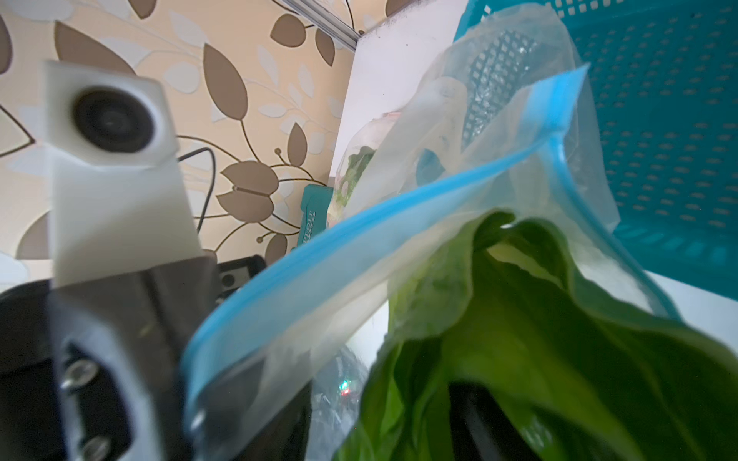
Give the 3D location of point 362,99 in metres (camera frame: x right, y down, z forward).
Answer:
(-0.032, -0.296, 0.648)

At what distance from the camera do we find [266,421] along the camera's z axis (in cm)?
6.6

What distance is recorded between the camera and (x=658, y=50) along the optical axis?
0.24 metres

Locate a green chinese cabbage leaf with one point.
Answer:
[519,340]

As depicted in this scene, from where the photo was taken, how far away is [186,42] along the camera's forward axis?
0.56 metres

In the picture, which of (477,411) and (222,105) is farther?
(222,105)

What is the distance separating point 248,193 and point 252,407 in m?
0.71

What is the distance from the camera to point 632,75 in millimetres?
255

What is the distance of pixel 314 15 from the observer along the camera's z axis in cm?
68.3

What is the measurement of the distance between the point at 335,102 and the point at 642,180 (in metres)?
0.72

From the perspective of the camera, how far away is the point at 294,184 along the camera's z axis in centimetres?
75.5

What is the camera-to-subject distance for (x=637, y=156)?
245mm

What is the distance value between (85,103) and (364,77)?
0.64 meters

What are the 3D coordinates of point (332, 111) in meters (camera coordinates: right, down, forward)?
(-0.129, -0.322, 0.781)

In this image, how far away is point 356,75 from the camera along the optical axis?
0.69 metres

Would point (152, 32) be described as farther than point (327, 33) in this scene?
No

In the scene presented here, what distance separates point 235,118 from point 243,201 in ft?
0.63
